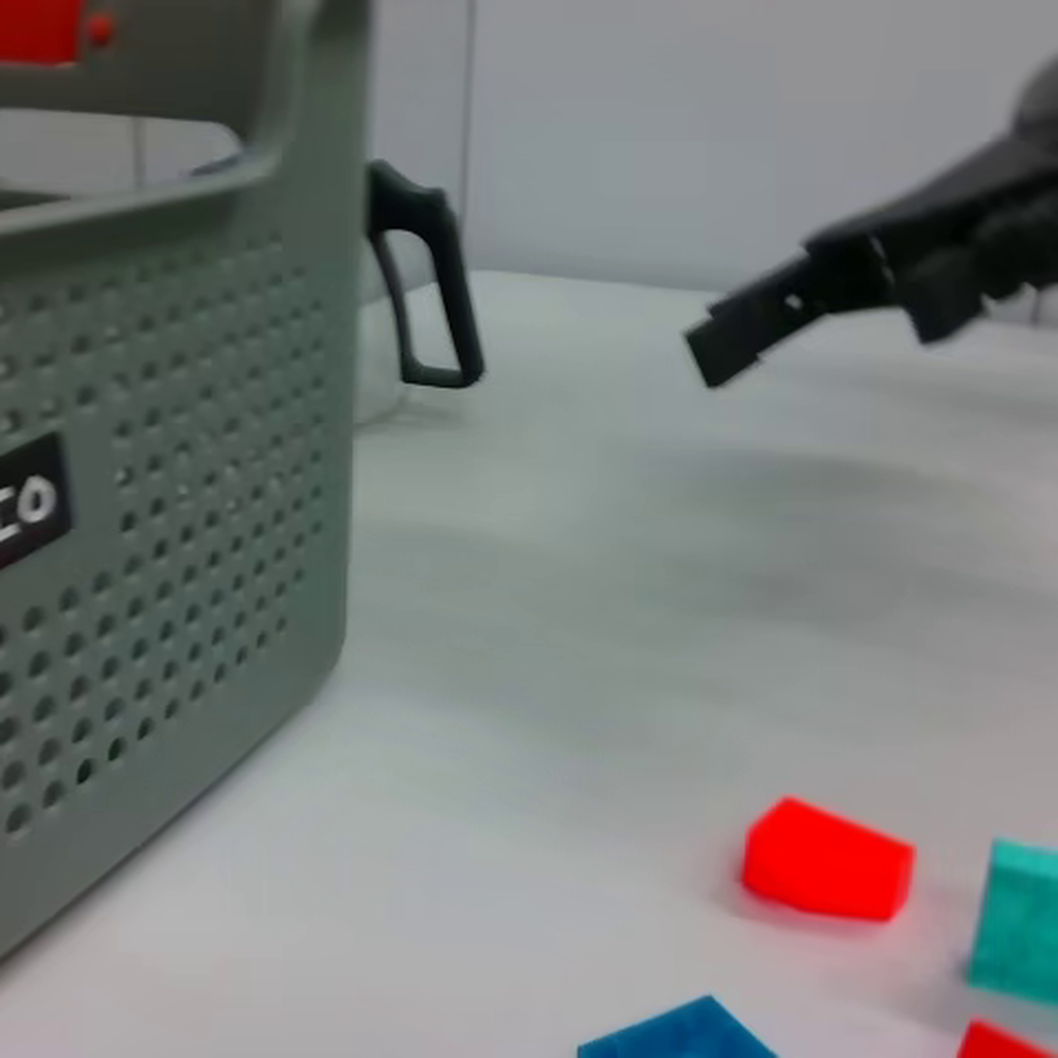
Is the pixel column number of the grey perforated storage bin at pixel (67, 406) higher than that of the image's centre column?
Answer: No.
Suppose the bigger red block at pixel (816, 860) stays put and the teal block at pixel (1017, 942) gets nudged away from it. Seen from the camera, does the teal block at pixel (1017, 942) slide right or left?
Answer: Right.
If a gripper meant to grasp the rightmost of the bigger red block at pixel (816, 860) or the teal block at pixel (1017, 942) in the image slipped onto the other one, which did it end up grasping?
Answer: The bigger red block.
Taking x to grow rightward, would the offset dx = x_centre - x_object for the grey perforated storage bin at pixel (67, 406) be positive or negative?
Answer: Positive.
